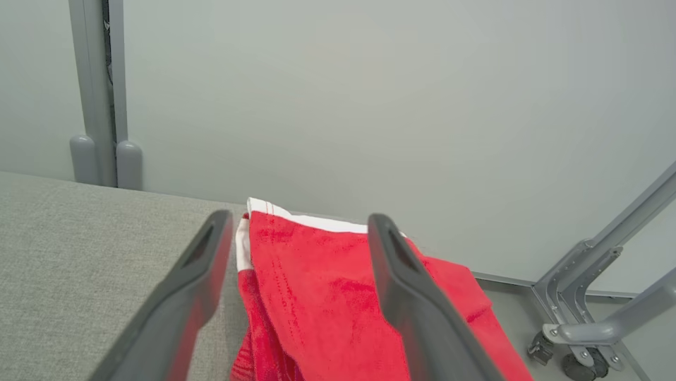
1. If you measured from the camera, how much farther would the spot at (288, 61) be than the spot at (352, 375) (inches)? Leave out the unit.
13
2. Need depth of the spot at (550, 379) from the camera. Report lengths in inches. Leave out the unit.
28
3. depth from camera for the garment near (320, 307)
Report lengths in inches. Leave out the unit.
8
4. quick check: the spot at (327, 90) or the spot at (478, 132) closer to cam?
spot at (327, 90)
